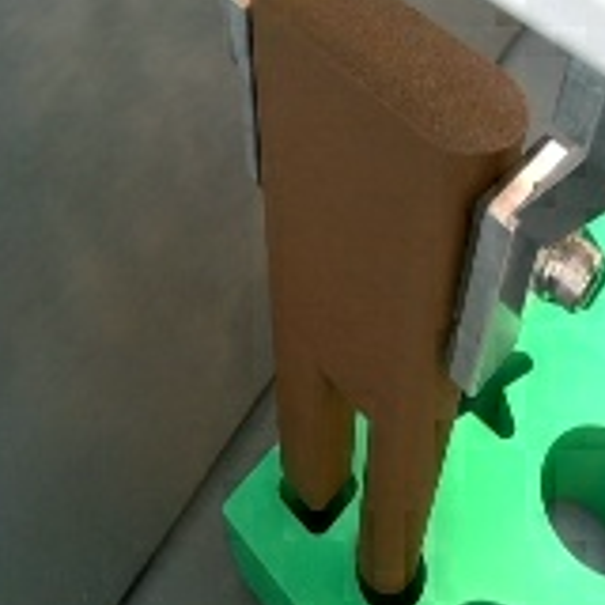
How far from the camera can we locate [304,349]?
7.15 inches

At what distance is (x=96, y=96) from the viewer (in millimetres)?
285

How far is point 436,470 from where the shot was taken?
0.177 meters

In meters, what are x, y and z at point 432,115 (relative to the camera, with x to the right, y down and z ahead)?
(0.025, -0.026, 0.112)

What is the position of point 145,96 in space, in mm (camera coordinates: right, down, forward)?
(-76, -75, 299)

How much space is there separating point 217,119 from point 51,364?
0.419ft

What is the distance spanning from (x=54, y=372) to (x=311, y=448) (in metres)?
0.123

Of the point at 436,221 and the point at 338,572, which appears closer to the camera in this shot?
the point at 436,221

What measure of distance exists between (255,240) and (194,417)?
3.15 inches

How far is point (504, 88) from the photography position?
0.381 ft

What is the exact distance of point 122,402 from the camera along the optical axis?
0.276 meters

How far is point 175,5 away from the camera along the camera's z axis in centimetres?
31.4

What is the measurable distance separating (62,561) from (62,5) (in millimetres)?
186

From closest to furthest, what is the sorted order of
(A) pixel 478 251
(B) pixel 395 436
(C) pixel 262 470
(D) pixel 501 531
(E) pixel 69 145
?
1. (A) pixel 478 251
2. (B) pixel 395 436
3. (D) pixel 501 531
4. (C) pixel 262 470
5. (E) pixel 69 145

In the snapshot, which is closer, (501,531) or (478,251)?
(478,251)

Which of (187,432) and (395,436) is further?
(187,432)

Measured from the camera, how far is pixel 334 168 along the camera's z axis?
0.134 meters

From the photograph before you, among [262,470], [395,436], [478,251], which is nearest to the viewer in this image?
[478,251]

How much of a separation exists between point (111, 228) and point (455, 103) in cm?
20.5

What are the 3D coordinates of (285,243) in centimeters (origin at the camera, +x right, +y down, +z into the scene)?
(-0.4, -1.2, 16.5)

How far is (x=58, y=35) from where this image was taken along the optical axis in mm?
278

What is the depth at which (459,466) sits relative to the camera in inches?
9.47

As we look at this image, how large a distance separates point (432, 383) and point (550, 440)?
0.125 m
